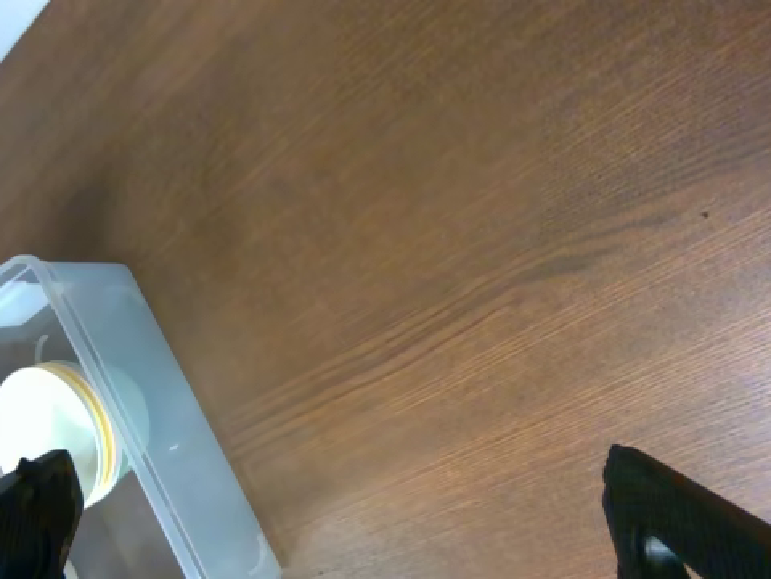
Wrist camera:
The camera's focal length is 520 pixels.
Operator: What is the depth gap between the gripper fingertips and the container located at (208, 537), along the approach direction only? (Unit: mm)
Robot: Estimated 190 mm.
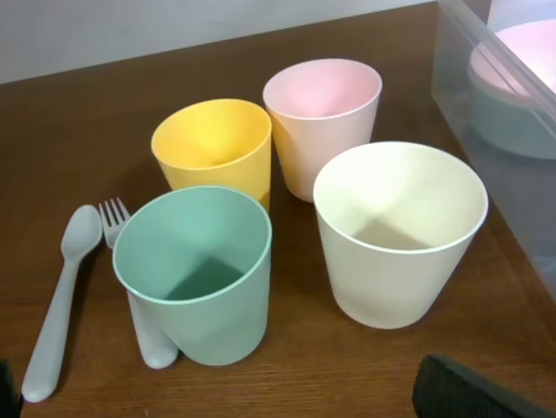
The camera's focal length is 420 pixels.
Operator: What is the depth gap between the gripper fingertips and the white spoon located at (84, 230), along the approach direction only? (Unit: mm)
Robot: Estimated 228 mm.
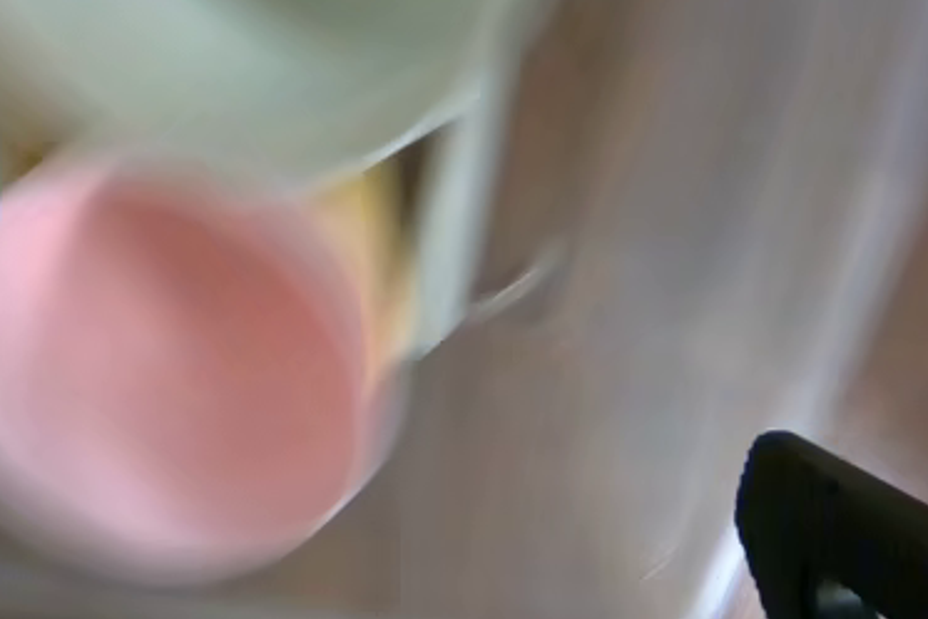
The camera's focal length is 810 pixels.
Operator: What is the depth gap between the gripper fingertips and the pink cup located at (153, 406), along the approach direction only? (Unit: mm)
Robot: Estimated 37 mm.
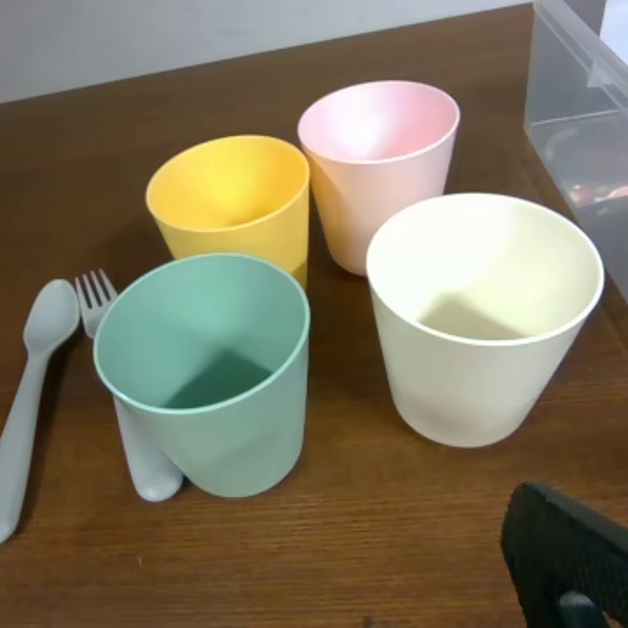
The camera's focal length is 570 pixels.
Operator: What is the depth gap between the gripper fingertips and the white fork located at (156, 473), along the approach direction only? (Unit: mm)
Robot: Estimated 125 mm.
